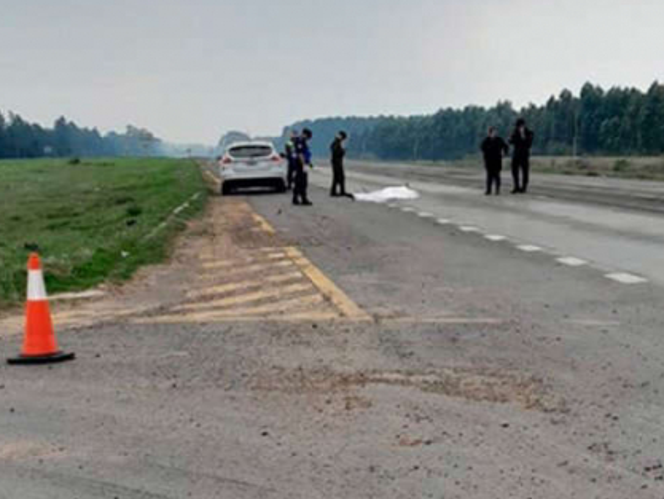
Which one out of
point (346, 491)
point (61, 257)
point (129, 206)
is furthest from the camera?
point (129, 206)

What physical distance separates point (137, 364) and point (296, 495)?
114 inches

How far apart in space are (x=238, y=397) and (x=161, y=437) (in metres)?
0.79

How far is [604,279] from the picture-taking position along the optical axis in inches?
406

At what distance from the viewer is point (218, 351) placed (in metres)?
7.16

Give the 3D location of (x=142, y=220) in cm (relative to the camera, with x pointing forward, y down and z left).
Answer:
(1844, -57, 371)

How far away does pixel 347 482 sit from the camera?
4359 mm

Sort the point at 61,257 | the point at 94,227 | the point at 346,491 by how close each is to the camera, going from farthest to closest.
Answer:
the point at 94,227, the point at 61,257, the point at 346,491

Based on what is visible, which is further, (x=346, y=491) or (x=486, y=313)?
(x=486, y=313)

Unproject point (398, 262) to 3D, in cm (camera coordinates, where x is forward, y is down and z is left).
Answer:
(1224, 17, -89)

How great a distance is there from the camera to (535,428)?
507 centimetres

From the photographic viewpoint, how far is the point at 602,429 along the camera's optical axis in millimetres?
5000

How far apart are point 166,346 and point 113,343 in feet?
1.66

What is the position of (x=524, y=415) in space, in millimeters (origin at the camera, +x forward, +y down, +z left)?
(5309, 950, -1106)

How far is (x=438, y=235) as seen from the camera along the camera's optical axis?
15.8 meters

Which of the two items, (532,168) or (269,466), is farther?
(532,168)

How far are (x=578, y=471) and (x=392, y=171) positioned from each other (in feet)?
189

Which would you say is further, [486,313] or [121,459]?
[486,313]

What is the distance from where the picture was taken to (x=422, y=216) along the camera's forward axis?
2019cm

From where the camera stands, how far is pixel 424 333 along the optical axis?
759cm

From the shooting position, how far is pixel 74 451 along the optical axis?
16.3ft

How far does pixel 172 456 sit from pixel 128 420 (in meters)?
0.77

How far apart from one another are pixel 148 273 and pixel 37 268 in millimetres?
4535
